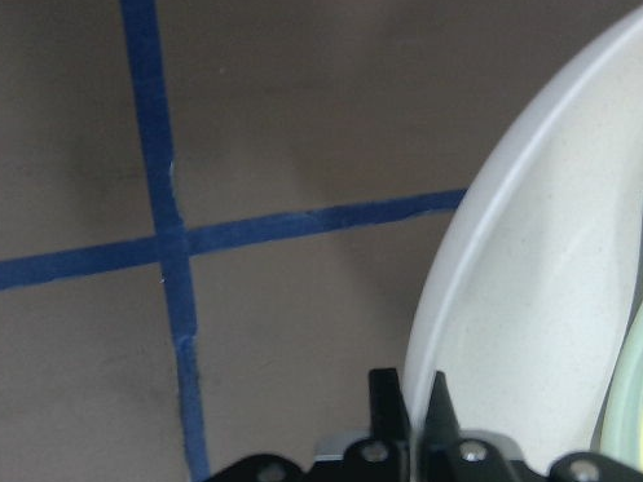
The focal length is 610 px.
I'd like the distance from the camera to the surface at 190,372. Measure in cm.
Roughly 24.2 cm from the viewpoint.
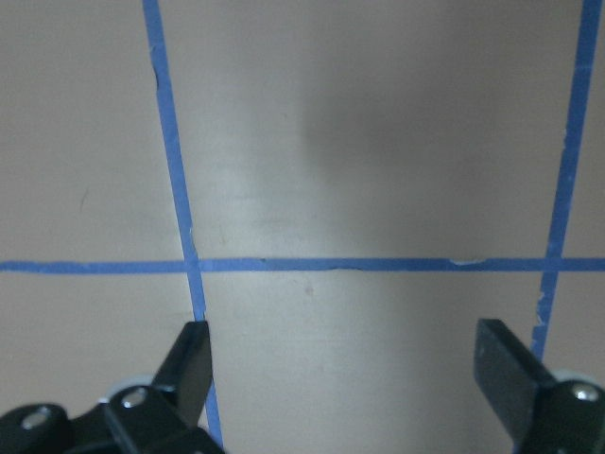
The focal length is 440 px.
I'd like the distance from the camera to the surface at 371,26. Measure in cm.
Roughly 24.7 cm from the viewpoint.
